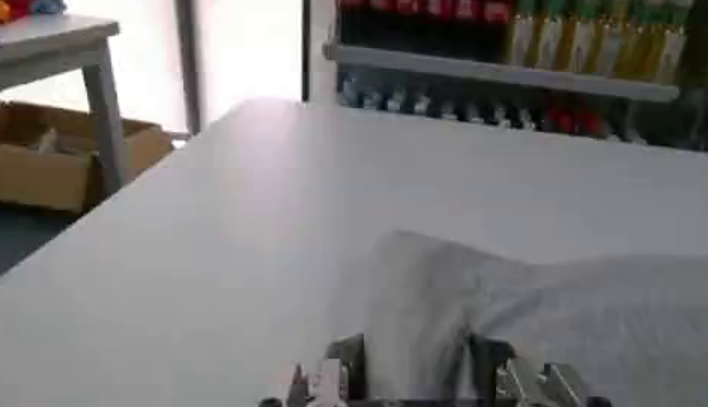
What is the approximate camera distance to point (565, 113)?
1348 millimetres

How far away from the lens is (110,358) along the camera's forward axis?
220 mm

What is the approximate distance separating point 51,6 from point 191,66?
3.441 ft

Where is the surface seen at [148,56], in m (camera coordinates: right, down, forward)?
(-0.836, -0.598, 2.125)

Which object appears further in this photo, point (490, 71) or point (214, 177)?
point (490, 71)

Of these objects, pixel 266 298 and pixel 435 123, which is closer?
pixel 266 298

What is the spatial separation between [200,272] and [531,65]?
45.84 inches

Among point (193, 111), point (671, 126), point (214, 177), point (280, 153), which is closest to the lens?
point (214, 177)

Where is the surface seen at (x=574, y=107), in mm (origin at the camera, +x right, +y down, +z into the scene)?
(625, -271, 1376)

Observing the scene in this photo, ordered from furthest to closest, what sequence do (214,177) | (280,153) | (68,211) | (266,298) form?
(68,211)
(280,153)
(214,177)
(266,298)

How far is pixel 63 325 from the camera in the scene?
0.238m

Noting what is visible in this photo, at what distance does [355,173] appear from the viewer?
0.417 m

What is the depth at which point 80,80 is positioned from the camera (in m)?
2.240

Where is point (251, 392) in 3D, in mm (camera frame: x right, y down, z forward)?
(-43, 80, 207)

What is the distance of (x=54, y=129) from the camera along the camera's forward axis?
2157 mm

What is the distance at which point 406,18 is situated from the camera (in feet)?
4.091

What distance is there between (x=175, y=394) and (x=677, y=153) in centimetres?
54.6

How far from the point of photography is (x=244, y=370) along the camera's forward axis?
0.218m

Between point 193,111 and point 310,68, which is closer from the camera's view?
point 310,68

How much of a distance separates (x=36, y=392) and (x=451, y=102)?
4.546 ft

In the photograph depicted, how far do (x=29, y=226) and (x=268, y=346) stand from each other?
1985 mm

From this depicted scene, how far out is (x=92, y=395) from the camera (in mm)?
201

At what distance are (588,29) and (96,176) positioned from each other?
1673 mm
